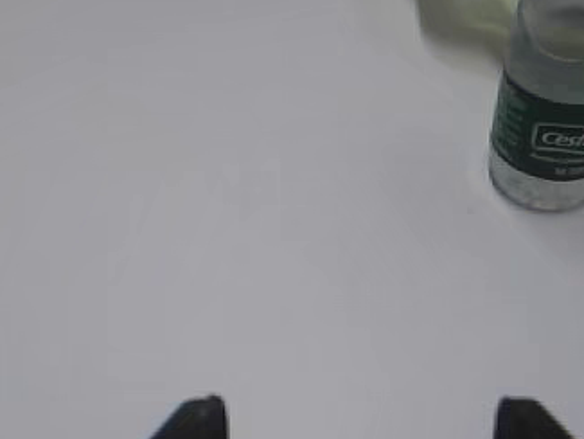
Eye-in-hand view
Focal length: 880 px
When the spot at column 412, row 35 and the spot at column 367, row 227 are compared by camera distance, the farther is the spot at column 412, row 35.
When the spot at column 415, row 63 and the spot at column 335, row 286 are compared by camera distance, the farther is the spot at column 415, row 63.
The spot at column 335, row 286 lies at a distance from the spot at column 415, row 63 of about 0.171 metres.
